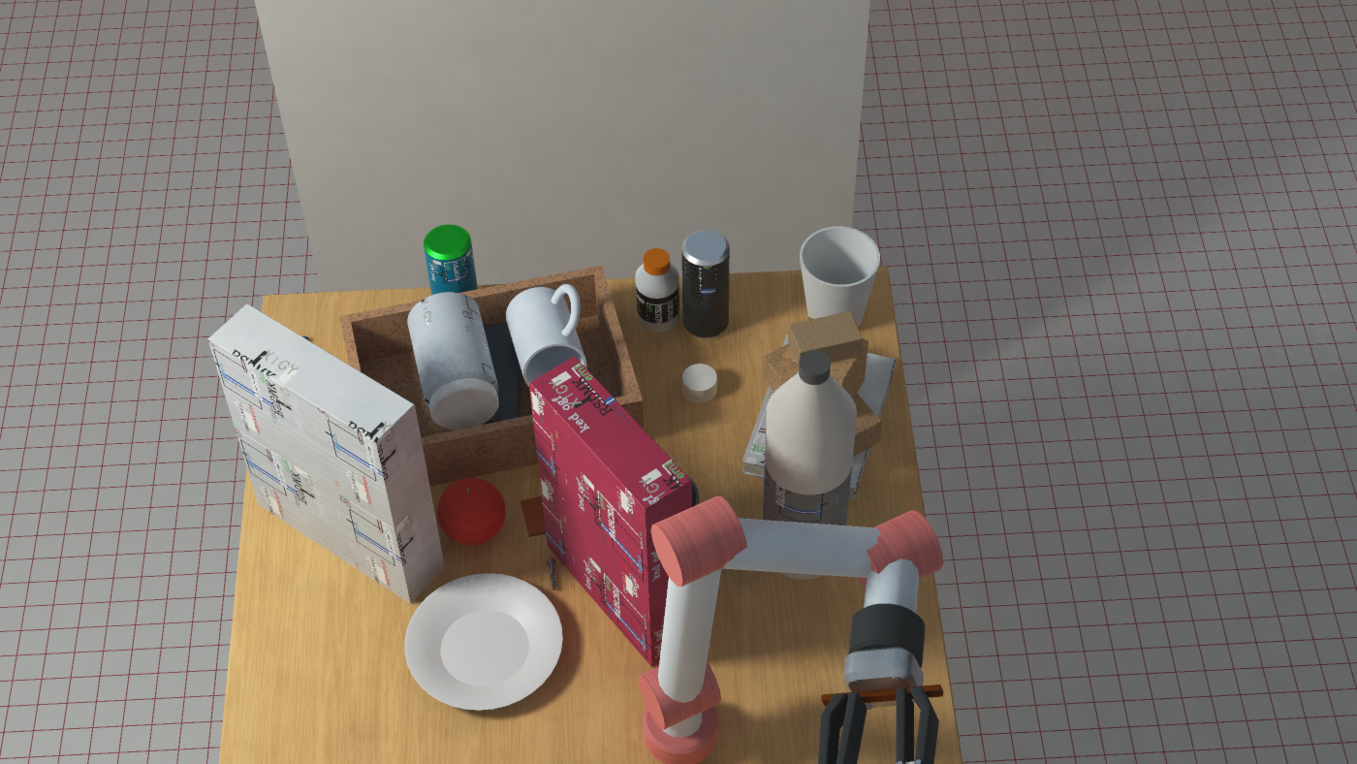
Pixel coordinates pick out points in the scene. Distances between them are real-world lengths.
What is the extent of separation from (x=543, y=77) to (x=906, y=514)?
3.521 feet

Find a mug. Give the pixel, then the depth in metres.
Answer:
[545,329], 2.230 metres

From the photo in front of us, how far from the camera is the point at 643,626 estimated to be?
2066mm

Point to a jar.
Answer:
[454,361]

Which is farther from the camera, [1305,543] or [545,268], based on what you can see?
[1305,543]

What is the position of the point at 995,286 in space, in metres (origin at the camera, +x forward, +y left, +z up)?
(3.521, -0.541, 0.163)

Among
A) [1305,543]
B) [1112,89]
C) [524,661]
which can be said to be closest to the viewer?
[524,661]

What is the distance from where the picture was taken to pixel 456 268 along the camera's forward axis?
2.30 meters

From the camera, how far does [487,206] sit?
2.83 m

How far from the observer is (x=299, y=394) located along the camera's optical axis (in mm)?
1972

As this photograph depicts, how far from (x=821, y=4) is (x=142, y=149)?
1.64 meters

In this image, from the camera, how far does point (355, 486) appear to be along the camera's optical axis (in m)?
2.04

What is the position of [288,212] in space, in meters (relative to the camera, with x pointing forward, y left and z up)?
(3.646, 0.688, 0.298)

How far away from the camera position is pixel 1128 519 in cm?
322.5

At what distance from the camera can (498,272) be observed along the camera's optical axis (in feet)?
9.64

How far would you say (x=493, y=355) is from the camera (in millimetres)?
2305

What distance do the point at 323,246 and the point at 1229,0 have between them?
1964 millimetres

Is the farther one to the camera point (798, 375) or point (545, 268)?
point (545, 268)

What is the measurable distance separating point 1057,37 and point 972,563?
120.6 centimetres
